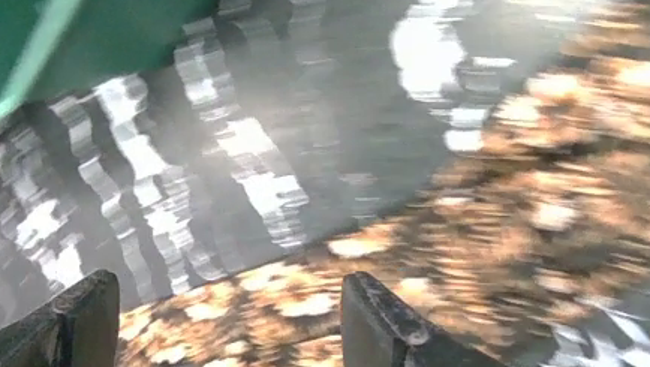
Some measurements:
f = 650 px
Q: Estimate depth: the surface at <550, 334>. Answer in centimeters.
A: Depth: 22.8 cm.
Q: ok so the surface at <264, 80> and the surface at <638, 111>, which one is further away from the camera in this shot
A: The surface at <264, 80> is deeper.
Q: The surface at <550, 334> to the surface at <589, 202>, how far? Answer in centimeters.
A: About 4.9 cm apart.
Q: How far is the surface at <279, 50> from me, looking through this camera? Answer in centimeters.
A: The camera is 25.8 cm from the surface at <279, 50>.
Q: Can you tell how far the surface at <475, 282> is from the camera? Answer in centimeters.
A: I'd say 23.8 cm.
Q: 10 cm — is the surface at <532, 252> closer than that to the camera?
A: no
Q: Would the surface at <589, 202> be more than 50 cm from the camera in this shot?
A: no
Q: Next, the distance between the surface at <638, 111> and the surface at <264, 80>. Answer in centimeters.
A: Around 13.5 cm.
